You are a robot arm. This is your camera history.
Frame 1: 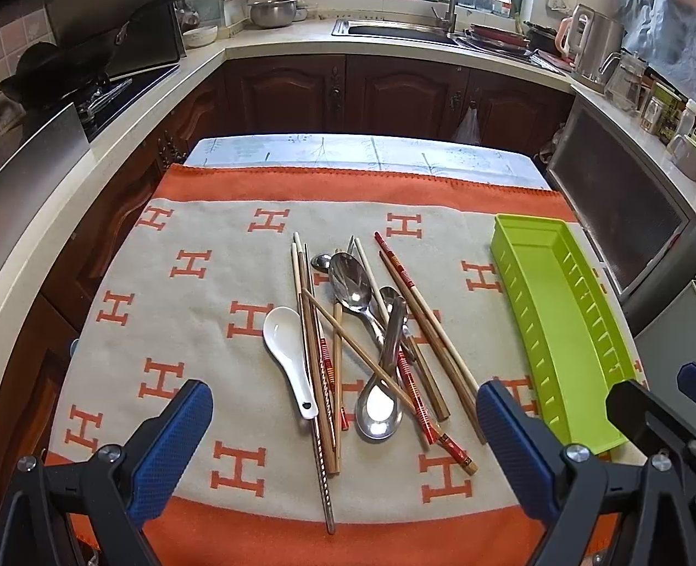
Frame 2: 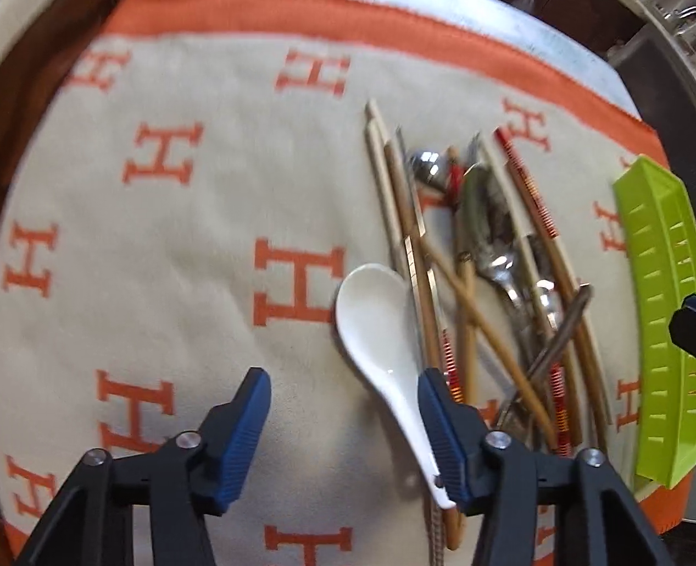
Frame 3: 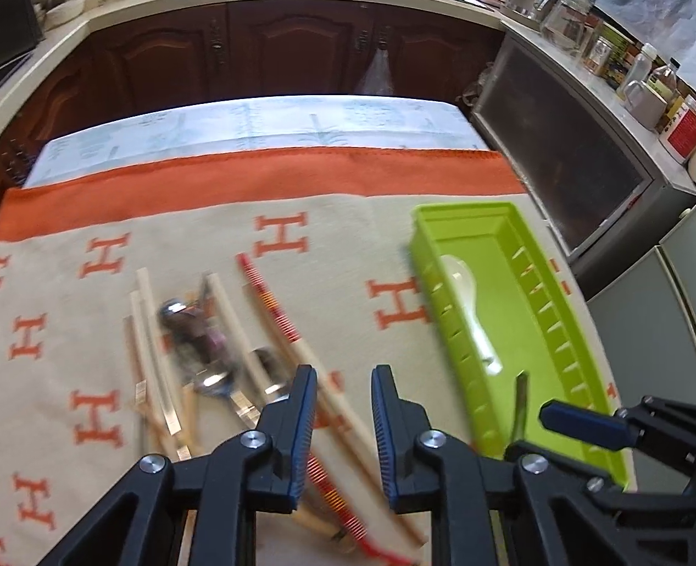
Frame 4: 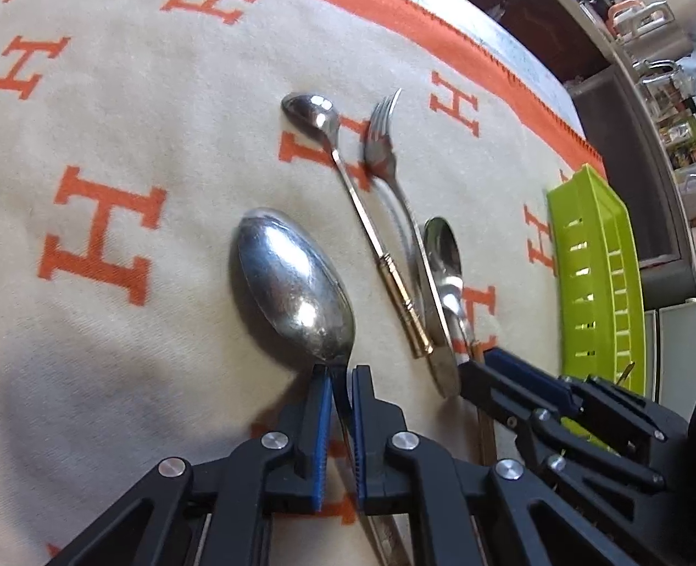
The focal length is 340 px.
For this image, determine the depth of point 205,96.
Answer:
Point 205,96 has a depth from the camera of 119 mm.
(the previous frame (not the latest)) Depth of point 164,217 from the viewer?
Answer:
The estimated depth of point 164,217 from the camera is 276 mm.
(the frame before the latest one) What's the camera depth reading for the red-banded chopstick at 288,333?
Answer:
The distance between the lens and the red-banded chopstick at 288,333 is 239 mm.
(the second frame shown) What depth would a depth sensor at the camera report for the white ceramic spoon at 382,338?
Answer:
The distance between the lens and the white ceramic spoon at 382,338 is 161 mm.
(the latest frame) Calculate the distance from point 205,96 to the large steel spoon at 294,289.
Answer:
In the real scene, point 205,96 and the large steel spoon at 294,289 are separated by 92 mm, point to point.
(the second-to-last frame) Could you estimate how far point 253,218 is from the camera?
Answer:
The image puts point 253,218 at a depth of 288 mm.
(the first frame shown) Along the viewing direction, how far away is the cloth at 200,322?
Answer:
The camera sees the cloth at 200,322 at a depth of 314 mm.
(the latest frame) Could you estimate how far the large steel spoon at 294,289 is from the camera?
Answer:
The depth of the large steel spoon at 294,289 is 105 mm.
